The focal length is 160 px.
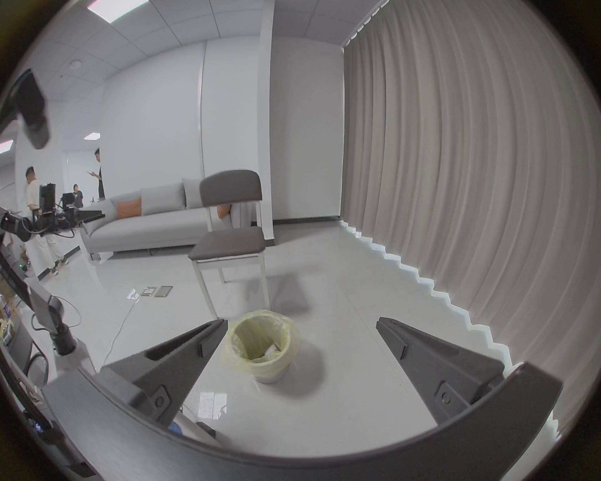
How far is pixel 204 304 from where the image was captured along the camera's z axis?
954 millimetres

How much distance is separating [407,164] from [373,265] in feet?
3.124

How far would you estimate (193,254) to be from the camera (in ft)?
2.228

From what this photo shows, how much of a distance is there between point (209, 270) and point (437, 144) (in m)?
2.125

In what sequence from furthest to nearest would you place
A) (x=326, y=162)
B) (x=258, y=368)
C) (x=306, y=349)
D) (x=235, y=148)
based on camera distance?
(x=326, y=162) > (x=235, y=148) > (x=306, y=349) > (x=258, y=368)

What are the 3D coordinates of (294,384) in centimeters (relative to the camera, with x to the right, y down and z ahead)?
(-2.4, 60.3, 54.5)

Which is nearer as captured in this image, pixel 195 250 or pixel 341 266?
pixel 195 250

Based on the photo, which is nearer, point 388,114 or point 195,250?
point 195,250

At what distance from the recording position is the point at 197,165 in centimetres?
191.2

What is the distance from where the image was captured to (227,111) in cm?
169.7

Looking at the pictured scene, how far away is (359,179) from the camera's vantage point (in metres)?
1.914

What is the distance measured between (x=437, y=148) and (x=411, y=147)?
0.267m

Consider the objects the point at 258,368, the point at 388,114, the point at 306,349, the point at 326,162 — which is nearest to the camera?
the point at 258,368

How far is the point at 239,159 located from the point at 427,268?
8.035ft

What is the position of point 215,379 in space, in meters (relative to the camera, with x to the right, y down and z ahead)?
(-0.373, 0.611, 0.531)

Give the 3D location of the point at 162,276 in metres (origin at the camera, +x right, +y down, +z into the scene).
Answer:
(-1.256, 0.328, 1.191)

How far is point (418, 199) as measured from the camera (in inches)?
43.57

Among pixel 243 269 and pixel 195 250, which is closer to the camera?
pixel 195 250

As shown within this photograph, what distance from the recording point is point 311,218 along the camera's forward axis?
2540 millimetres

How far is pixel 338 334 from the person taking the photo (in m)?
0.777

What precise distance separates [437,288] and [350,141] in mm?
2022

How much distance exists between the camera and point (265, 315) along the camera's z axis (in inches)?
24.37

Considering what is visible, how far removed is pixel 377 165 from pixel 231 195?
1501 millimetres
